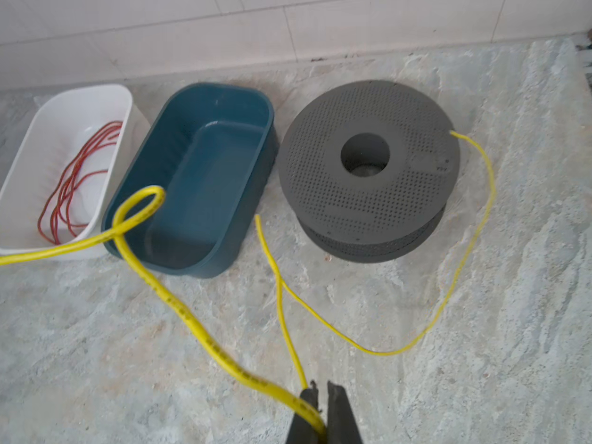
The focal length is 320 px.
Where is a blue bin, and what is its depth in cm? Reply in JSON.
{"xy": [207, 151], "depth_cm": 47.7}
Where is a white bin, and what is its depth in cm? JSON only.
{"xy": [72, 116], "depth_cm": 50.6}
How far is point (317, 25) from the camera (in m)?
0.490
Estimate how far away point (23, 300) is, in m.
0.436
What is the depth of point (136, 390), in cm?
36.7
